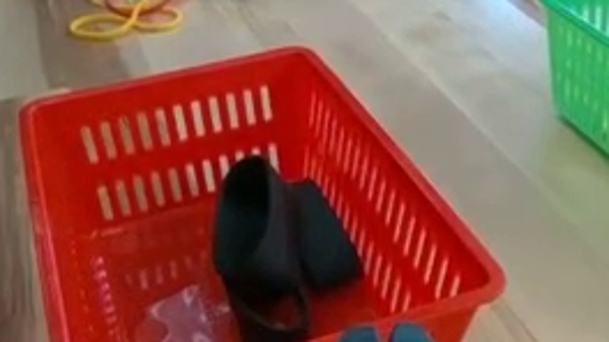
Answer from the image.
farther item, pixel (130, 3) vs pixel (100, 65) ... Pixel (130, 3).
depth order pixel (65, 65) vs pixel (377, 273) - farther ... Pixel (65, 65).
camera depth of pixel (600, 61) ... 12.1 inches.
